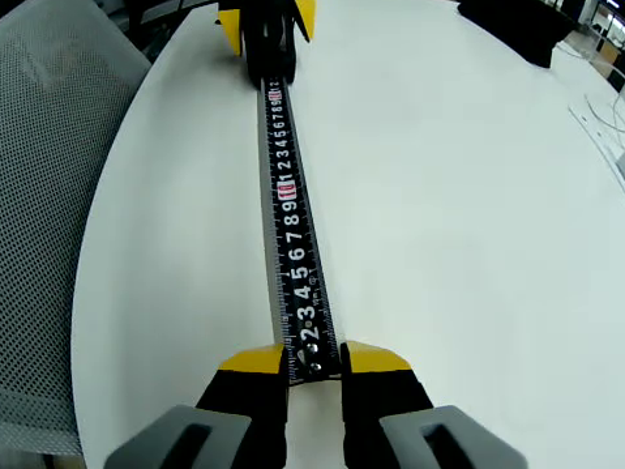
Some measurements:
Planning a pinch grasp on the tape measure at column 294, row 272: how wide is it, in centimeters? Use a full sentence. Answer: The breadth of the tape measure at column 294, row 272 is about 2.6 centimeters.
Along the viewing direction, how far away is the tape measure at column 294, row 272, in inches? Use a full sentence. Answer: The tape measure at column 294, row 272 is at a depth of 5.5 inches.
